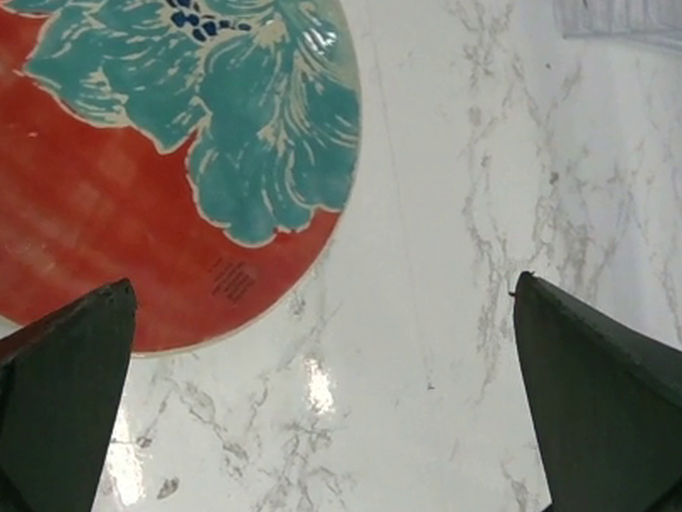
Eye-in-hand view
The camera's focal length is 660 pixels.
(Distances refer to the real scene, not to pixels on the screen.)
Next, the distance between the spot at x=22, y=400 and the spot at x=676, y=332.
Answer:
Roughly 63.0 cm.
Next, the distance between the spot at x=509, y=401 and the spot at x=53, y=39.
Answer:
Roughly 35.5 cm.
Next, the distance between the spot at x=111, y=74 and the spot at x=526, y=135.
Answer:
Roughly 30.1 cm.
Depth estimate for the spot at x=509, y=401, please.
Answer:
45.3 cm or so.
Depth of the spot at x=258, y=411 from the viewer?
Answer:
It's roughly 32.6 cm from the lens.
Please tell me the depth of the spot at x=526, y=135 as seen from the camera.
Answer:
46.3 cm from the camera.
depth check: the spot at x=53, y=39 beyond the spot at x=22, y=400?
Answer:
Yes
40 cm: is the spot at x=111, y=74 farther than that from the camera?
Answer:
No
